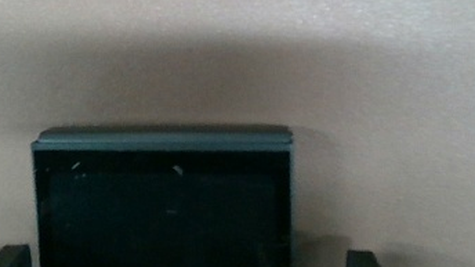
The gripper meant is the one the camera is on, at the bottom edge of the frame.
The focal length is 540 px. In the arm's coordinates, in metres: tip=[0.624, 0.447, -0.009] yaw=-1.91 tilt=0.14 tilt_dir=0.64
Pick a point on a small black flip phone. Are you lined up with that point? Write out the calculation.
Small black flip phone: pixel (163, 258)
Where the gripper would land: (193, 260)
Gap right in the image ≈ -0.004 m
Gap up in the image ≈ 0.009 m
Image right, in the arm's axes = (cos(yaw), sin(yaw)) = (cos(-1.91), sin(-1.91)) = (-0.333, -0.943)
Image up, in the arm's axes = (-sin(yaw), cos(yaw)) = (0.943, -0.333)
Move = gap right × image right + gap up × image up = -0.004 × (-0.333, -0.943) + 0.009 × (0.943, -0.333) = (0.010, 0.001) m
New position = tip + move = (0.624, 0.447) + (0.010, 0.001) = (0.634, 0.448) m
Distance to move = √(0.010² + 0.001²) = 0.010 m
Lined up (within 0.02 m)? 0.010 < 0.02, so yes
